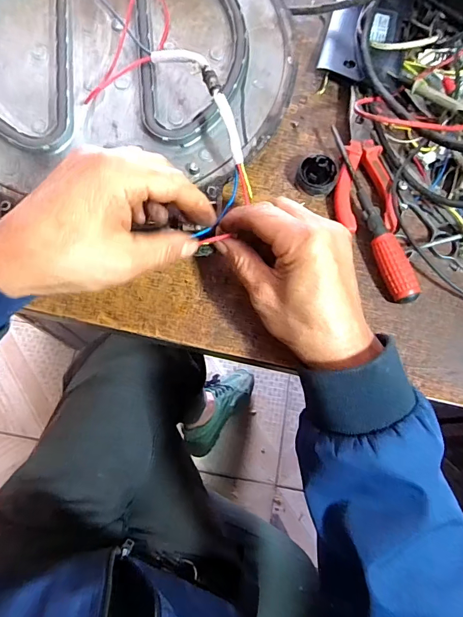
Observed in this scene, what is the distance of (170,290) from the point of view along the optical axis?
0.332 m

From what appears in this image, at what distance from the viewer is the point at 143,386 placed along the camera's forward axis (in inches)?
20.59

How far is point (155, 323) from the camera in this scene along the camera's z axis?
323 mm

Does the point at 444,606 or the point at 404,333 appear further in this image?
the point at 404,333

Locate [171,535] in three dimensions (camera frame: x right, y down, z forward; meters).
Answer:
(-0.076, 0.286, 0.503)

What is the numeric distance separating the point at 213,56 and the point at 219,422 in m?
0.767

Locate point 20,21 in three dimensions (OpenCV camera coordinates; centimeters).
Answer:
(-19.1, -25.9, 36.1)

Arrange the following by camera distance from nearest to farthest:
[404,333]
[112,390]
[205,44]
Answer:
[404,333], [205,44], [112,390]

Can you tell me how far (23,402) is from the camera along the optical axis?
1106 millimetres

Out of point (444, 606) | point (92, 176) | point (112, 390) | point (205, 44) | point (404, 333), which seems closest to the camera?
point (92, 176)

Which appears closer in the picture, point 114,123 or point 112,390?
point 114,123

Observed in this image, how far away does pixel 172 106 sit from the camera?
1.123 ft

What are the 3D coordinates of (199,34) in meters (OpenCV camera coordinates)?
(-0.029, -0.249, 0.363)

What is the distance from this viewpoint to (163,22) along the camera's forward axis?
362mm

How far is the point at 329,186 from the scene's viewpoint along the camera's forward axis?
353 mm

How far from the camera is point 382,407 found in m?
0.246

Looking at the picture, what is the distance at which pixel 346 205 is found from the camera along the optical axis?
0.347 metres

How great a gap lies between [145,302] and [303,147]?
20.7 cm

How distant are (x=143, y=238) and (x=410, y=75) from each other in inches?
12.58

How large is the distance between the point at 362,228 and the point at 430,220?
0.064m

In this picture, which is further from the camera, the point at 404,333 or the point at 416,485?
the point at 404,333

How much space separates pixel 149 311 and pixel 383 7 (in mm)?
398

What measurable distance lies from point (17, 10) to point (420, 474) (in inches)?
19.54
